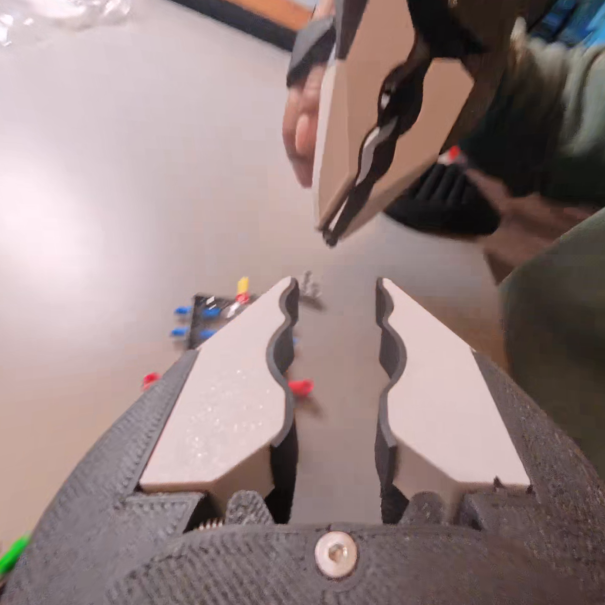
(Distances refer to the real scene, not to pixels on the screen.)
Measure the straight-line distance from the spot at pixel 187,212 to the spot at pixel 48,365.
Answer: About 14.4 cm.
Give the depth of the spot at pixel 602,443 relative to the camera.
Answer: About 18.7 cm.
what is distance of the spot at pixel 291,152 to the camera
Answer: About 18.8 cm.
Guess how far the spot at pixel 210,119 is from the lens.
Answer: About 38.0 cm.
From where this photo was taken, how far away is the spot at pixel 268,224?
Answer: About 30.0 cm.
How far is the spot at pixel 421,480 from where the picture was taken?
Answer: About 6.5 cm.
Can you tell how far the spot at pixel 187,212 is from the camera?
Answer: About 28.2 cm.
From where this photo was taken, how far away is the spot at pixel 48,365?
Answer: About 18.4 cm.
